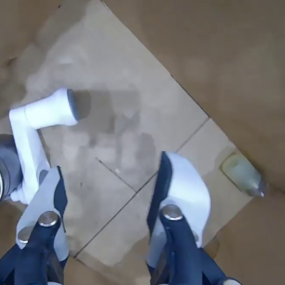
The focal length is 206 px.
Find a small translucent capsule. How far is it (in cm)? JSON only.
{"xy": [240, 173], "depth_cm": 20.9}
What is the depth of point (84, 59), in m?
0.187
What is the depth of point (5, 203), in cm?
21.7
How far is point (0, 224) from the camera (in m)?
0.204
